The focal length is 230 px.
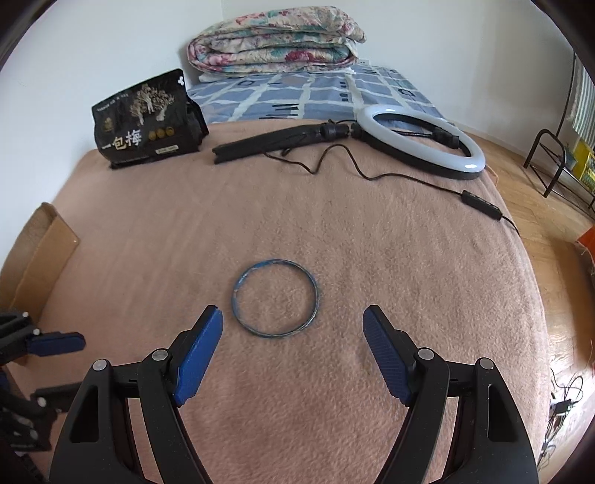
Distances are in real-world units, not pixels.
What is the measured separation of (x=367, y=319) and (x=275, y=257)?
0.368ft

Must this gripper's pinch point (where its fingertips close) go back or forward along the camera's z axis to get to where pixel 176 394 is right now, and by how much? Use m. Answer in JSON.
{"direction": "back", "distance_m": 0.073}

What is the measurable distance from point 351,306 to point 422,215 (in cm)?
13.9

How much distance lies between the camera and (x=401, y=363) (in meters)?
0.067

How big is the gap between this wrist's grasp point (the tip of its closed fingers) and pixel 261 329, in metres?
0.050

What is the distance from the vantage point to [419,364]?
0.214 ft

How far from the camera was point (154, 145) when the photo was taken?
1.033 feet

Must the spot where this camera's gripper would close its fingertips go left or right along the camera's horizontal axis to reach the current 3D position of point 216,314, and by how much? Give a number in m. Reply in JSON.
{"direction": "left", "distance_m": 0.038}

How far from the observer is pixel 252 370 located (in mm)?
146

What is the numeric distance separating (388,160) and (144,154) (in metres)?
0.406

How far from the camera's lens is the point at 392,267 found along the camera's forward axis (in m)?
0.188

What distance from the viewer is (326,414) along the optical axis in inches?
4.87

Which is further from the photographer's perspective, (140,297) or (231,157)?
(231,157)

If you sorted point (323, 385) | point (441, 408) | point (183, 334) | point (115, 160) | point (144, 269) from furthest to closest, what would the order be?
1. point (115, 160)
2. point (144, 269)
3. point (323, 385)
4. point (183, 334)
5. point (441, 408)

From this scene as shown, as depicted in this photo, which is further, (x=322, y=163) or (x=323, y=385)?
(x=322, y=163)

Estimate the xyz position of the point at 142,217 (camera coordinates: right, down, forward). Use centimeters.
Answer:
(-19.5, -3.9, 25.1)

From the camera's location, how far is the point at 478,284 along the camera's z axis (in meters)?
0.167

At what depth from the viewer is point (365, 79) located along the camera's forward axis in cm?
66.9

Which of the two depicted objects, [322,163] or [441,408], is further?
[322,163]

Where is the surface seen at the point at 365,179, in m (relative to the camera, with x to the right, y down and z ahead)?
(0.089, -0.084, 0.263)

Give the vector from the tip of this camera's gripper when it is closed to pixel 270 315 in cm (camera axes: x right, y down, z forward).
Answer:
(-1.8, 1.5, 4.2)

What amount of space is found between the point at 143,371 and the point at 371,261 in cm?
18.4

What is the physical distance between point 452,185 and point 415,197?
0.081 meters

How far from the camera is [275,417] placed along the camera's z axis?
124 millimetres

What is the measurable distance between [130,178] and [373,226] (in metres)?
0.393

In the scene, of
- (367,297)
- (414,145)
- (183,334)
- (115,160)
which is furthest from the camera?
(115,160)

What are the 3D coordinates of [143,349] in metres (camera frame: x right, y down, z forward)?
(-0.129, 0.088, 0.153)
